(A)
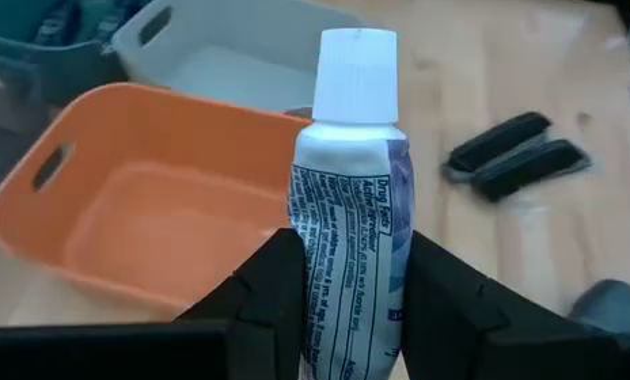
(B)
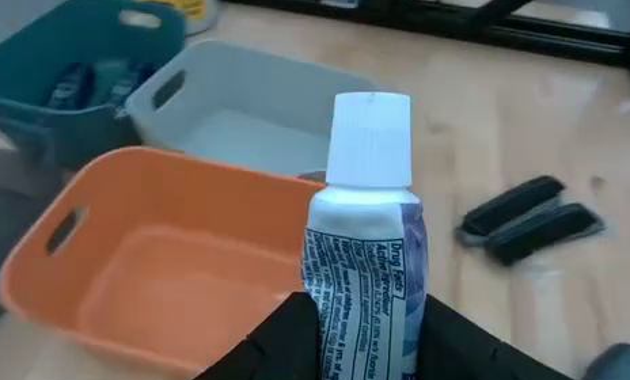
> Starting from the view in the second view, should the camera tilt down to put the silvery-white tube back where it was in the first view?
yes
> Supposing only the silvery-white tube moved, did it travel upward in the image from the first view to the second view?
no
